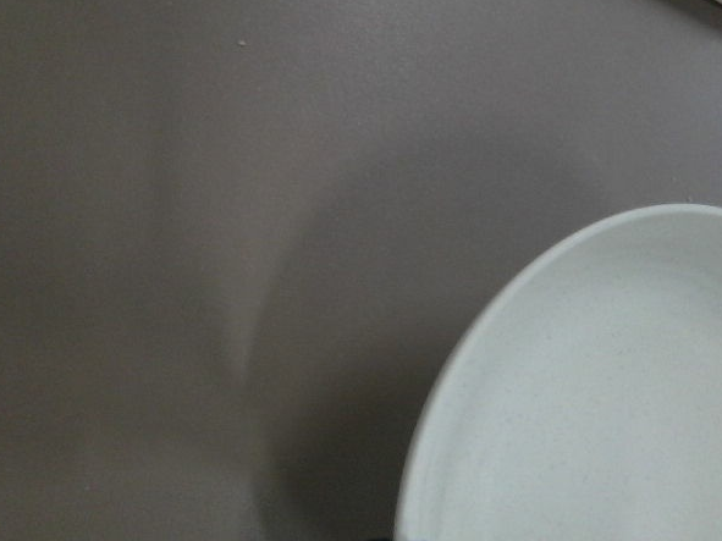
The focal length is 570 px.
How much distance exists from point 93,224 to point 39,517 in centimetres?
9.2

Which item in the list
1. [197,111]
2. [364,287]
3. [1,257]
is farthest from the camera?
[364,287]

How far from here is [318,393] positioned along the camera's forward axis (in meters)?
0.209

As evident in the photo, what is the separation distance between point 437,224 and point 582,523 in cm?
12.3

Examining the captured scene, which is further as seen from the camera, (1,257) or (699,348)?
(699,348)

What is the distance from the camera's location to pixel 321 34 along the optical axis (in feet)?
0.694

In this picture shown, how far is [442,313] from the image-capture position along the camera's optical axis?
0.754 ft

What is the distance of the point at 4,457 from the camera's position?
0.559 feet

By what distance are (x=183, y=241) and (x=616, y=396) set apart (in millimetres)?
165

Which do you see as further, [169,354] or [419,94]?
[419,94]

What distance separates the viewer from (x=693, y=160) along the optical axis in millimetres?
291

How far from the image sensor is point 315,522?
20.8 centimetres

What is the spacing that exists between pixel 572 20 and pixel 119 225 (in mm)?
215

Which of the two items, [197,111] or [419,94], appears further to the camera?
[419,94]

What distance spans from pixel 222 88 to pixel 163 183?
40mm

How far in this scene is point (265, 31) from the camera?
0.203 metres

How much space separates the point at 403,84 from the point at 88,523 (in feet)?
0.625

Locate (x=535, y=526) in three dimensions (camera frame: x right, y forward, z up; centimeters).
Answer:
(6.1, 19.8, -8.9)

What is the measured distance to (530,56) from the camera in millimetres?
249

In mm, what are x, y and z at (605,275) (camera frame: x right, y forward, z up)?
(86, 200, -2)

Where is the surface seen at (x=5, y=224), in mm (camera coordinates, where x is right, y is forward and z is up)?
(-108, 172, 14)

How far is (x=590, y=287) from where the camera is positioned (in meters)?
0.200

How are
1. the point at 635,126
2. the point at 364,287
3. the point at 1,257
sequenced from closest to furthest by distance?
1. the point at 1,257
2. the point at 364,287
3. the point at 635,126
